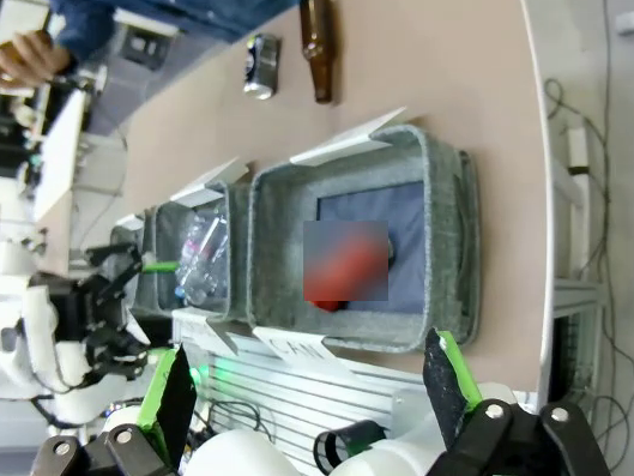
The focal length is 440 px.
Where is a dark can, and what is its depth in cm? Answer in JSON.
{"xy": [259, 64], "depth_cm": 72.1}
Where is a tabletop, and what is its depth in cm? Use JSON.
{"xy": [422, 56], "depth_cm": 51.4}
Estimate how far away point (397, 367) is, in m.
0.517
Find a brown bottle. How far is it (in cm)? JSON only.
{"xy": [318, 28], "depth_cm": 60.5}
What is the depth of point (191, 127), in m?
0.980
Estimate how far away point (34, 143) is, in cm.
438.5
